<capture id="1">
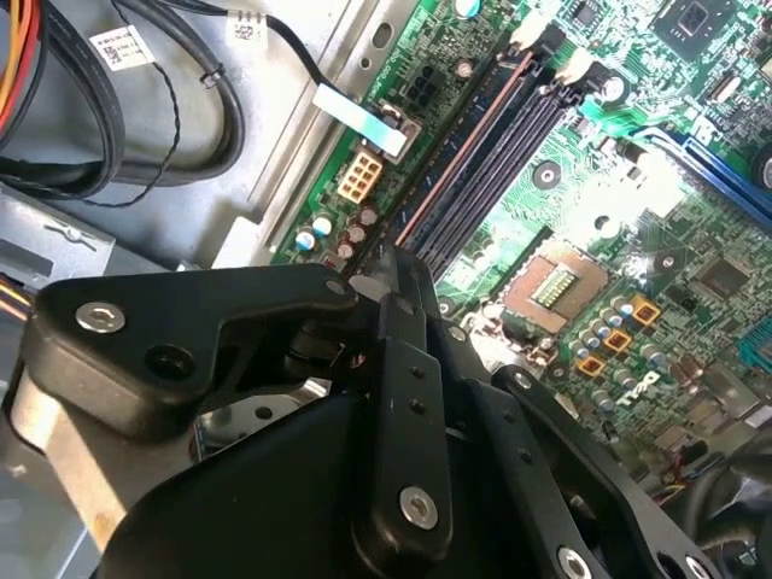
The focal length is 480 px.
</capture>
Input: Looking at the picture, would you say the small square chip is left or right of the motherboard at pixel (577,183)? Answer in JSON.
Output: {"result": "right"}
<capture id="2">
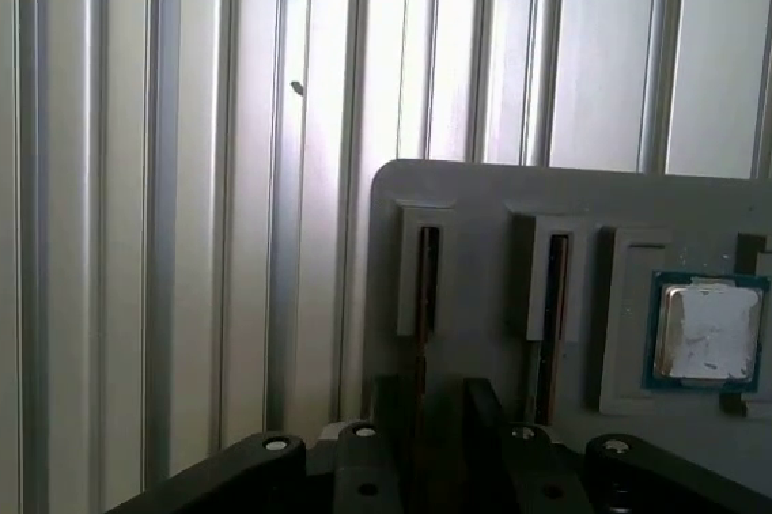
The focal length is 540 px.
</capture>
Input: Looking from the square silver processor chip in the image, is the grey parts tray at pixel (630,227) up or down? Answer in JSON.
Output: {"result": "up"}
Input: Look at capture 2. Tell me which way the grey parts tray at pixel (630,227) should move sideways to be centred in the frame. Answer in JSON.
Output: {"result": "left"}
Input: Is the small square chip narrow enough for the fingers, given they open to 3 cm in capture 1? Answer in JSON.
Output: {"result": true}
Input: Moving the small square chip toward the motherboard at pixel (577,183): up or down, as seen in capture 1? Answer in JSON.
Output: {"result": "up"}
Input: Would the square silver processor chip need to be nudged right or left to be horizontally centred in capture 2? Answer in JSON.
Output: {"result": "left"}
